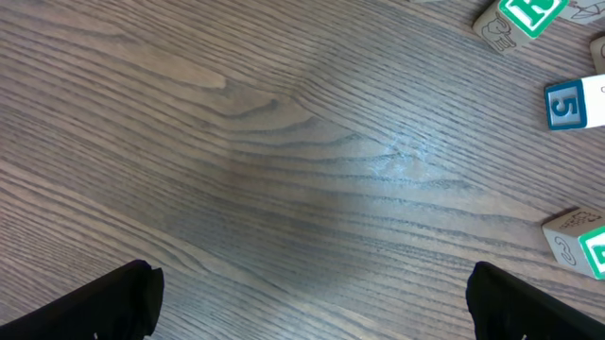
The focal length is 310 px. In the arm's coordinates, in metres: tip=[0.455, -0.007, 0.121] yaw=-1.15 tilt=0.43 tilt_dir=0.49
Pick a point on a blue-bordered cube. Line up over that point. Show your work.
Blue-bordered cube: at (574, 98)
Where the gripper would land: (308, 213)
Offset right in the picture: about 0.162 m
Offset up in the picture: about 0.078 m
Picture right, in the arm's axes = (cos(yaw), sin(yaw)) = (cos(-1.15), sin(-1.15)) = (0.408, -0.913)
Picture up, in the arm's axes = (-sin(yaw), cos(yaw)) = (0.913, 0.408)
Move = offset right * picture right + offset up * picture up = 0.162 * (0.408, -0.913) + 0.078 * (0.913, 0.408) = (0.137, -0.116) m
Goal = tip + move = (0.455, -0.007) + (0.137, -0.116) = (0.592, -0.123) m
Distance to move = sqrt(0.137^2 + (-0.116)^2) = 0.180 m
Lined up before moving (within 0.02 m)? 0.180 >= 0.02, so no
